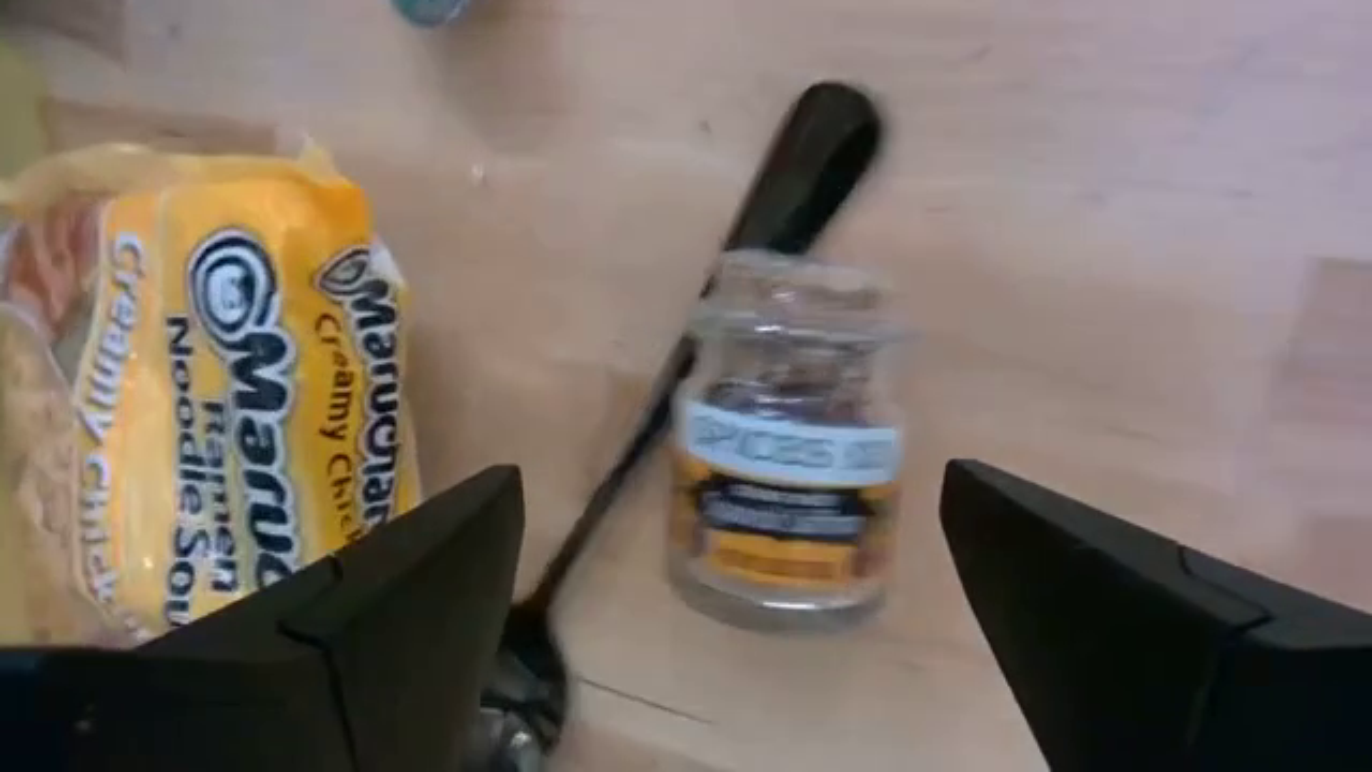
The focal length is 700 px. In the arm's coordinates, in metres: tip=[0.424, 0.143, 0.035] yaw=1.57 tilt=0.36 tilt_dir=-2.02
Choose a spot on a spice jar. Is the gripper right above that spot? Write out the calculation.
Spice jar: pixel (787, 410)
Going straight down, the gripper lands at: (751, 499)
Gap right in the image ≈ 0.005 m
Gap up in the image ≈ 0.015 m
Image right, in the arm's axes = (cos(yaw), sin(yaw)) = (cos(1.57), sin(1.57)) = (0.001, 1.000)
Image up, in the arm's axes = (-sin(yaw), cos(yaw)) = (-1.000, 0.001)
Move = gap right × image right + gap up × image up = 0.005 × (0.001, 1.000) + 0.015 × (-1.000, 0.001) = (-0.015, 0.005) m
New position = tip + move = (0.424, 0.143) + (-0.015, 0.005) = (0.409, 0.148) m
Length of the move = √((-0.015)² + 0.005²) = 0.016 m
Lined up (within 0.02 m)? 0.016 < 0.02, so yes
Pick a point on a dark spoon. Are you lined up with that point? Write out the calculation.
Dark spoon: pixel (826, 142)
Going straight down, the gripper lands at: (751, 499)
Gap right in the image ≈ 0.005 m
Gap up in the image ≈ 0.058 m
Image right, in the arm's axes = (cos(yaw), sin(yaw)) = (cos(1.57), sin(1.57)) = (0.001, 1.000)
Image up, in the arm's axes = (-sin(yaw), cos(yaw)) = (-1.000, 0.001)
Move = gap right × image right + gap up × image up = 0.005 × (0.001, 1.000) + 0.058 × (-1.000, 0.001) = (-0.058, 0.005) m
New position = tip + move = (0.424, 0.143) + (-0.058, 0.005) = (0.366, 0.148) m
Length of the move = √((-0.058)² + 0.005²) = 0.058 m
Lined up (within 0.02 m)? 0.058 ≥ 0.02, so no
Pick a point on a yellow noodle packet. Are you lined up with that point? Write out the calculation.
Yellow noodle packet: pixel (206, 438)
Going straight down, the gripper lands at: (751, 499)
Gap right in the image ≈ -0.103 m
Gap up in the image ≈ 0.003 m
Image right, in the arm's axes = (cos(yaw), sin(yaw)) = (cos(1.57), sin(1.57)) = (0.001, 1.000)
Image up, in the arm's axes = (-sin(yaw), cos(yaw)) = (-1.000, 0.001)
Move = gap right × image right + gap up × image up = -0.103 × (0.001, 1.000) + 0.003 × (-1.000, 0.001) = (-0.003, -0.103) m
New position = tip + move = (0.424, 0.143) + (-0.003, -0.103) = (0.421, 0.040) m
Length of the move = √((-0.003)² + (-0.103)²) = 0.103 m
Lined up (within 0.02 m)? 0.103 ≥ 0.02, so no
